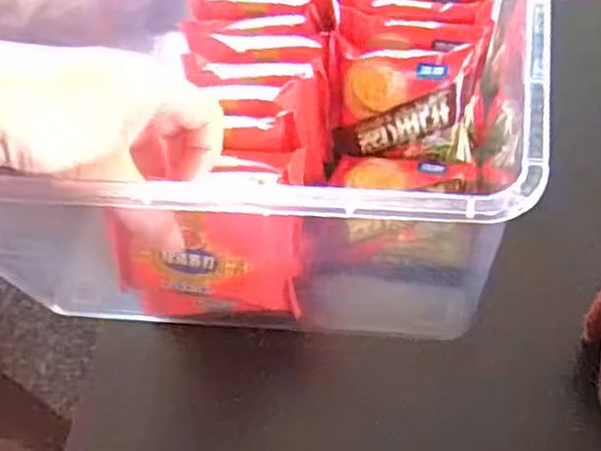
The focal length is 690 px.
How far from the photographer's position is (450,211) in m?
0.247

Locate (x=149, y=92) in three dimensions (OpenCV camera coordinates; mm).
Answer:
(-62, -55, 320)

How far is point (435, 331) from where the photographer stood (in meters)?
0.384

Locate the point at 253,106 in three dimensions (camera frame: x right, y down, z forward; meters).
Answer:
(-0.023, -0.065, 0.414)

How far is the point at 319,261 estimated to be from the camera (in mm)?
414

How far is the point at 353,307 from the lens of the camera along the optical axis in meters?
0.406

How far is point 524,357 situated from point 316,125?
263 millimetres

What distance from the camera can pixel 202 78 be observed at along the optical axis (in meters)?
0.434

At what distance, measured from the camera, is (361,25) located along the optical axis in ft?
1.425

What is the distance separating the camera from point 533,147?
0.840ft

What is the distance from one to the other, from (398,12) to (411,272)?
16.1 cm

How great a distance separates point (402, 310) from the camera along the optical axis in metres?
0.395

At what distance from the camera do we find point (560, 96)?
0.567 m

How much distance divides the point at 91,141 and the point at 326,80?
179mm

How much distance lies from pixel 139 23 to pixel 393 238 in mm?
279

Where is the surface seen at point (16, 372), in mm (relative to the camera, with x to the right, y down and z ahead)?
(-329, 180, 852)
